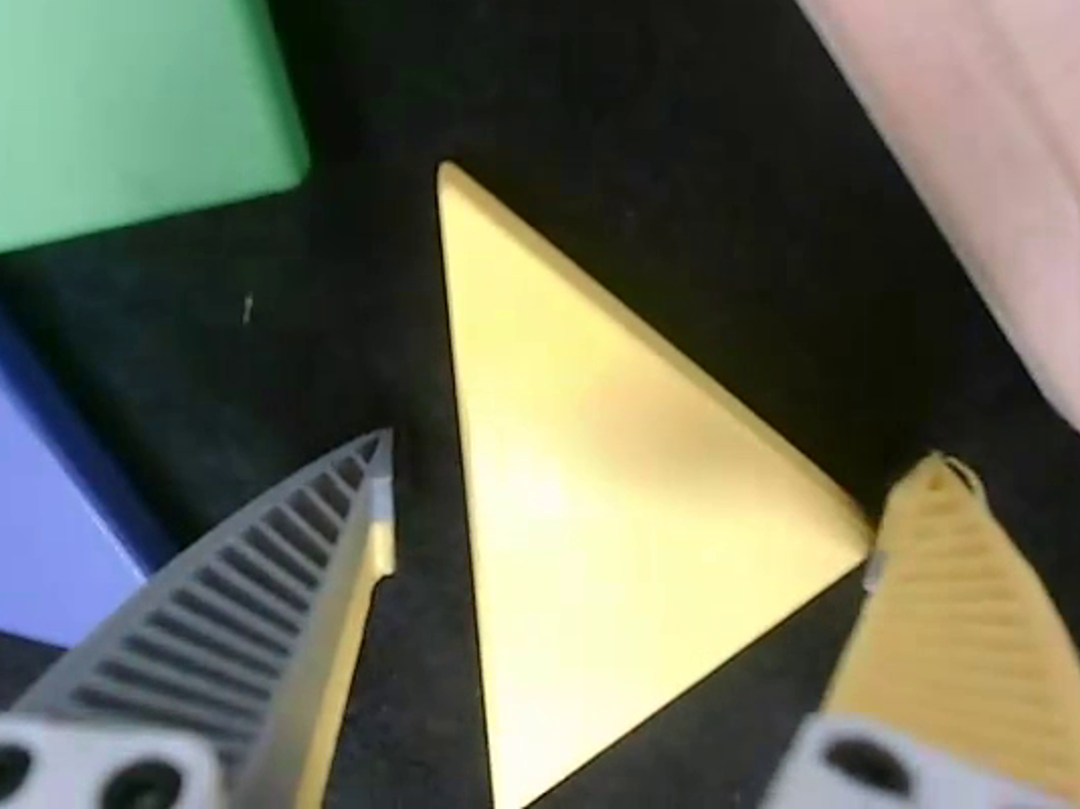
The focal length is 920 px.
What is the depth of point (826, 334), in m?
0.10
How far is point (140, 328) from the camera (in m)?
0.10
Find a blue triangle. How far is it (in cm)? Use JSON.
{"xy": [11, 526], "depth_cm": 10.7}
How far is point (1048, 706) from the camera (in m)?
0.08
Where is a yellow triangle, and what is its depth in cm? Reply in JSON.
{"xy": [650, 526], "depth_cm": 11.2}
